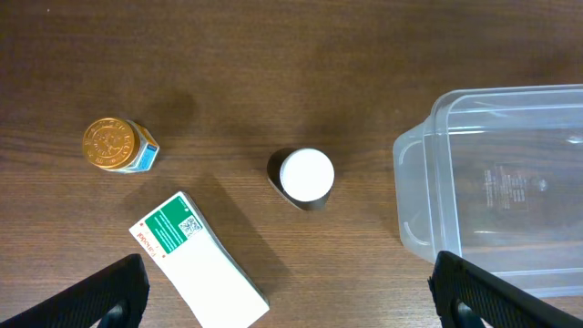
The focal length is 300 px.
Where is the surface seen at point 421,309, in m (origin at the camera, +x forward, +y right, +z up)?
(0.271, 0.119, -0.133)

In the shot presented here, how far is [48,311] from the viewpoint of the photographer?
6.1 centimetres

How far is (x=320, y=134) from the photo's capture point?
0.283 meters

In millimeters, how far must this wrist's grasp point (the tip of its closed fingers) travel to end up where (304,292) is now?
189

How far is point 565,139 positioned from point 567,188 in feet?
0.161

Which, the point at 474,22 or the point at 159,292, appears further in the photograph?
the point at 474,22

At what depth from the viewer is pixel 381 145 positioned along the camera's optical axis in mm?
286

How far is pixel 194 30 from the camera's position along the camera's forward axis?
287 millimetres

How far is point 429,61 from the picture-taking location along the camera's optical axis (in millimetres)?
299

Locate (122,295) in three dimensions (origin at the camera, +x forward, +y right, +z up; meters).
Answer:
(0.082, -0.048, -0.037)

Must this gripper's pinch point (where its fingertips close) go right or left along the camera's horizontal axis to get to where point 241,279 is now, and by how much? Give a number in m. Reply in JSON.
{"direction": "left", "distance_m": 0.040}

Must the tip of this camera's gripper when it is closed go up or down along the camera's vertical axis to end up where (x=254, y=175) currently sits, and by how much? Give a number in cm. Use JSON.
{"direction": "up", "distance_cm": 2.4}

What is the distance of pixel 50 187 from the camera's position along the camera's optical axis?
0.261 m

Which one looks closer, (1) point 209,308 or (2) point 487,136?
(1) point 209,308

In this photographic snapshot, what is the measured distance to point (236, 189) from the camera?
272 millimetres

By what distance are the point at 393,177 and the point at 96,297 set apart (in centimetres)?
25.7

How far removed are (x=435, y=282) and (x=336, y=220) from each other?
18.1cm

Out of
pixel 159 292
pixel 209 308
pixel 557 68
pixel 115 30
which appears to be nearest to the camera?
pixel 209 308

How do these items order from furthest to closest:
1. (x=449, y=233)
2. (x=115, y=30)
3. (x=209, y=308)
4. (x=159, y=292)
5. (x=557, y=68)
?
(x=557, y=68)
(x=115, y=30)
(x=159, y=292)
(x=209, y=308)
(x=449, y=233)

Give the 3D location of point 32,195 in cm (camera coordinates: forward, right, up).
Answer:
(26.0, -23.1, -2.7)

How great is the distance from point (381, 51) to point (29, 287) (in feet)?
1.267

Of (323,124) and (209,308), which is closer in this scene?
(209,308)

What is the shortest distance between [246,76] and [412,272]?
0.798 ft

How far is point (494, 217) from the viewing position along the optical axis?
0.285 meters

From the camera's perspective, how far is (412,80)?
0.296 meters

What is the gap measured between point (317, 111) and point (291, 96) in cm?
2.9

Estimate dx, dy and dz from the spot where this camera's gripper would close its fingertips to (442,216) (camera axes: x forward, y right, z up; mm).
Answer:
(90, 95, 1)
